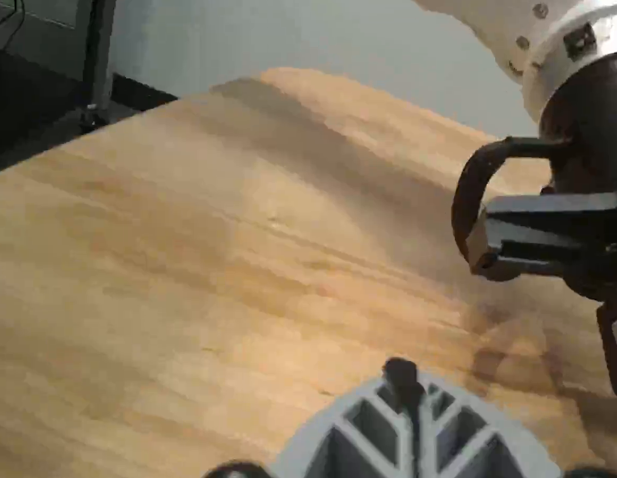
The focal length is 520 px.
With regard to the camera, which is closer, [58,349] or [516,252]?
[516,252]

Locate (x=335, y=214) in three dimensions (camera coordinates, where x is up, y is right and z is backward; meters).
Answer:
(0.014, 0.013, -0.286)

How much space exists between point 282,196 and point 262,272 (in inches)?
2.80

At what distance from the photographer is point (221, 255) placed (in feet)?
0.753

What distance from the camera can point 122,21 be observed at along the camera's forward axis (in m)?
1.841

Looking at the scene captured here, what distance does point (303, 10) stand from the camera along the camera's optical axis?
1684mm

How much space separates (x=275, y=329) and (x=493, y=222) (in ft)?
0.312

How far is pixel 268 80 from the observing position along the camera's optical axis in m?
0.443

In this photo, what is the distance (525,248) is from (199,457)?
0.114m

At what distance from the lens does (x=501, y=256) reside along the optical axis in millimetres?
148

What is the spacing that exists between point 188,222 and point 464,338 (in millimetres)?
137

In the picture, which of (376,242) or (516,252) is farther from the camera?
(376,242)

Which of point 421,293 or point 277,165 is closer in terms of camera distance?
point 421,293

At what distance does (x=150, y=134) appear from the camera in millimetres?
303

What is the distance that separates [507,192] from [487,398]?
24.1 cm

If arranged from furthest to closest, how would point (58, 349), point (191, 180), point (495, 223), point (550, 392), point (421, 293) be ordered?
point (191, 180), point (421, 293), point (550, 392), point (58, 349), point (495, 223)

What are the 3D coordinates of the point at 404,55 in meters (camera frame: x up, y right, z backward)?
(0.621, 0.305, -1.678)

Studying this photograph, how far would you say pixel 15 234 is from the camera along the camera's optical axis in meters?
0.205

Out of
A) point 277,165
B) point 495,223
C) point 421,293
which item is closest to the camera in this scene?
point 495,223

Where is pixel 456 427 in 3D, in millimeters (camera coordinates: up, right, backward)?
(-33, 25, -86)

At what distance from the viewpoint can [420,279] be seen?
0.844 ft

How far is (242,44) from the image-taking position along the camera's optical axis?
1785 millimetres

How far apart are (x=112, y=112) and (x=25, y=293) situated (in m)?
1.891
